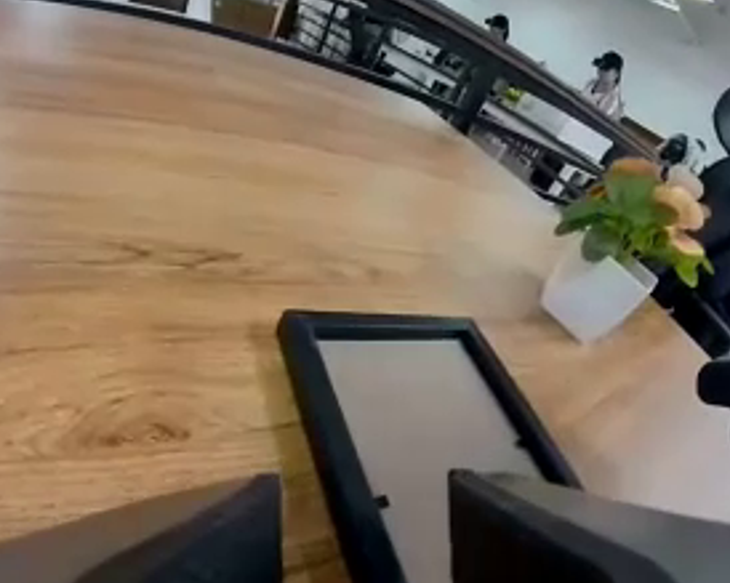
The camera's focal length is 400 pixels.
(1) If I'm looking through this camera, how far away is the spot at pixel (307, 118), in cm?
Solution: That's 42.8 cm.
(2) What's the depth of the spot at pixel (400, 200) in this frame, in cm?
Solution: The spot at pixel (400, 200) sits about 34.9 cm away.
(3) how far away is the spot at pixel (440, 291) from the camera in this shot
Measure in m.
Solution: That's 0.259 m.
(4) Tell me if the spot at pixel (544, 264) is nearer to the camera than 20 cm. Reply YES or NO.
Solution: NO
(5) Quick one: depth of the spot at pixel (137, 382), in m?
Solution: About 0.127 m.
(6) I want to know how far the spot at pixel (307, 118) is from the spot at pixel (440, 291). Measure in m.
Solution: Best guess: 0.282 m.
